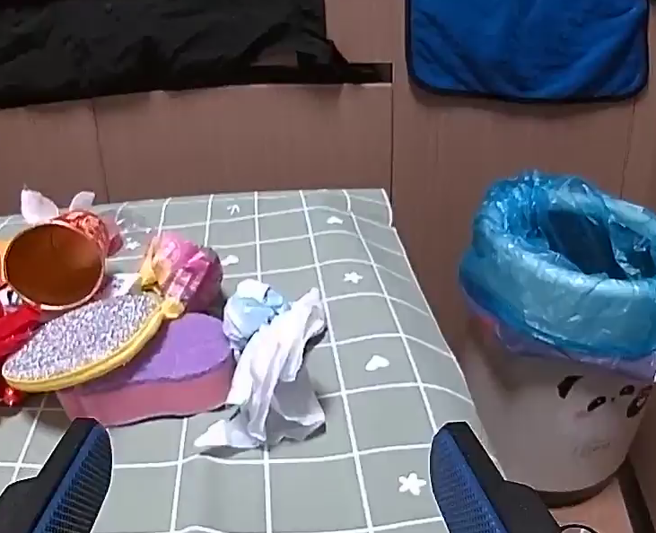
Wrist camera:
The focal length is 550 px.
> If I'm looking through this camera, how far away is point (266, 318)? Tell me briefly.
Point (266, 318) sits about 0.305 meters away.
> Any bin in view?
yes
> Tell me how far into the scene the crumpled white tissue sits, measured from the camera. Tell me briefly.
About 0.271 meters from the camera.
